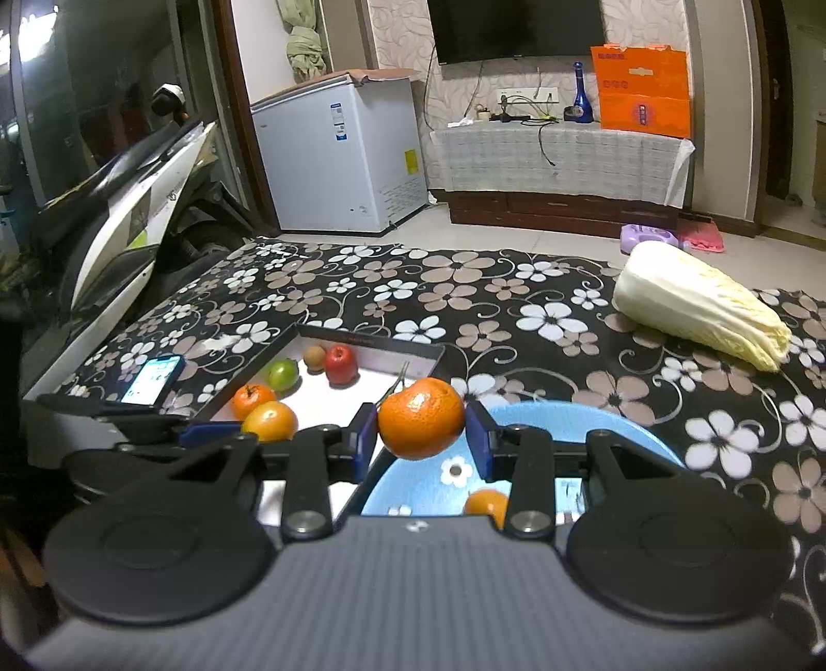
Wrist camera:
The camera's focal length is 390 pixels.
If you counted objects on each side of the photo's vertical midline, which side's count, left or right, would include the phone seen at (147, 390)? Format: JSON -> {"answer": "left"}
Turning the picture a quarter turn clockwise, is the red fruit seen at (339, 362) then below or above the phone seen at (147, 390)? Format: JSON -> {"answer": "below"}
